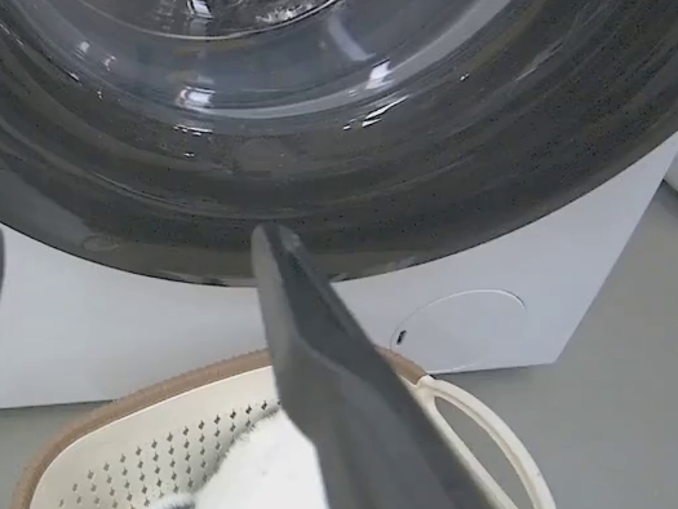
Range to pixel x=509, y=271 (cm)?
Depth: 55.4 cm.
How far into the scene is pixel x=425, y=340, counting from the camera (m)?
I'd estimate 0.591 m.
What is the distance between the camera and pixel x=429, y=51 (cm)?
39.2 cm, roughly.
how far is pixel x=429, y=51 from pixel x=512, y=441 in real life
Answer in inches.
~9.3 in
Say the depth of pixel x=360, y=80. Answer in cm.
Around 39.7 cm.
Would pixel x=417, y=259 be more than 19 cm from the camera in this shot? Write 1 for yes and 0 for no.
1
